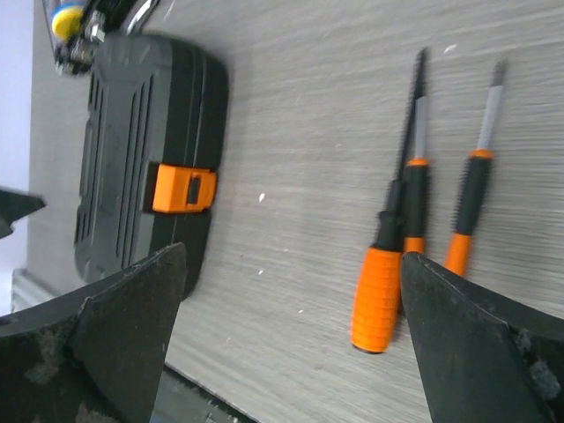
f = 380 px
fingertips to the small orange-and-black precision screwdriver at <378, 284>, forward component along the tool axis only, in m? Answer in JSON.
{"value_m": 0.03}
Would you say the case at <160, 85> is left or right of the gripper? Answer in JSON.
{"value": "left"}
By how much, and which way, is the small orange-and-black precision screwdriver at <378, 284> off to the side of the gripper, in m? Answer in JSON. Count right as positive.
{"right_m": 0.05}
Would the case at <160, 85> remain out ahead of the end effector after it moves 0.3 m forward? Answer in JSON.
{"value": false}
